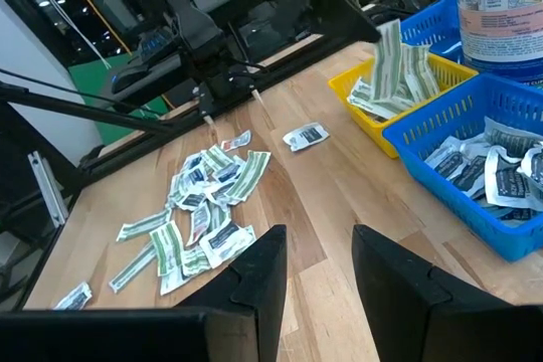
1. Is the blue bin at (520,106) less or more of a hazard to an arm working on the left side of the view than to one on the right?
less
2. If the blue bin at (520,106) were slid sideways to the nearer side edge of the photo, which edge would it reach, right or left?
right
